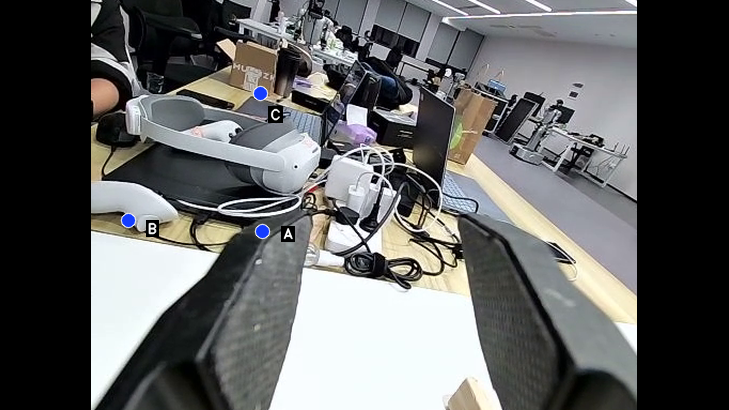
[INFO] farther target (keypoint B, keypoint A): keypoint B
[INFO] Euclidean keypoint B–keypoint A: 42 cm
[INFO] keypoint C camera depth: 118 cm
